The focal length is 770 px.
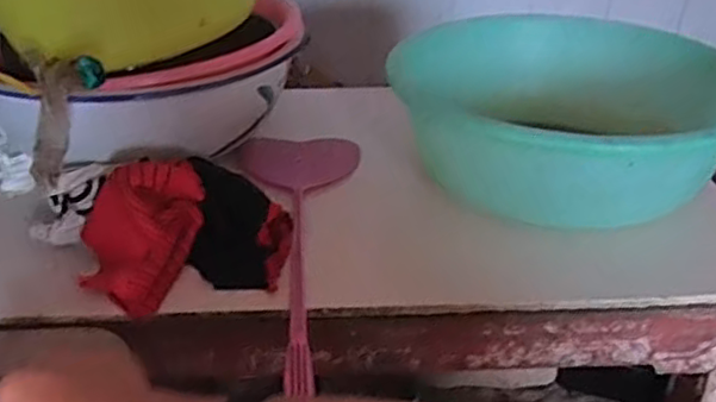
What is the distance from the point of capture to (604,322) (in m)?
0.708

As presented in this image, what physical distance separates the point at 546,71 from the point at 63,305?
0.641 m

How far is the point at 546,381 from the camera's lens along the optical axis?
2.883 ft

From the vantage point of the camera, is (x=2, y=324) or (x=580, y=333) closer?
(x=2, y=324)

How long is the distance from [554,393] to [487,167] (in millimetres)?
346

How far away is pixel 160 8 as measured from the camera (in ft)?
2.379

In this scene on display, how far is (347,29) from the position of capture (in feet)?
6.003

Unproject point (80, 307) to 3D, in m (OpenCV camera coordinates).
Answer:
(-0.235, 0.090, 0.637)

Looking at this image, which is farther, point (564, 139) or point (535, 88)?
point (535, 88)

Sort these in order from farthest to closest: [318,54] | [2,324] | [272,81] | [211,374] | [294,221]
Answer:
1. [318,54]
2. [272,81]
3. [294,221]
4. [211,374]
5. [2,324]

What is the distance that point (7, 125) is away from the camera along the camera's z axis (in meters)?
0.808

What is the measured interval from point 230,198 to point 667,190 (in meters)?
0.413

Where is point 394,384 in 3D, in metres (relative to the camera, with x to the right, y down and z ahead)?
(0.040, 0.202, 0.842)

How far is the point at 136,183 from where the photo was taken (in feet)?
2.208

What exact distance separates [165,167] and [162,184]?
17mm

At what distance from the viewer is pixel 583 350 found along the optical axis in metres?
0.720

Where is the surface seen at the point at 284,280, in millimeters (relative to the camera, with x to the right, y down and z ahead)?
(-65, 70, 674)

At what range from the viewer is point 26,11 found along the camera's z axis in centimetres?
71.4

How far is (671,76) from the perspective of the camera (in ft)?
2.918

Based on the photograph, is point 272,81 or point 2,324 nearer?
point 2,324

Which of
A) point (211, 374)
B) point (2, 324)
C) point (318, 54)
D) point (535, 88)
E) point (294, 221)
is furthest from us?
point (318, 54)

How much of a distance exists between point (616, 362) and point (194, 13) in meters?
0.519

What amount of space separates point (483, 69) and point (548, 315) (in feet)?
1.240
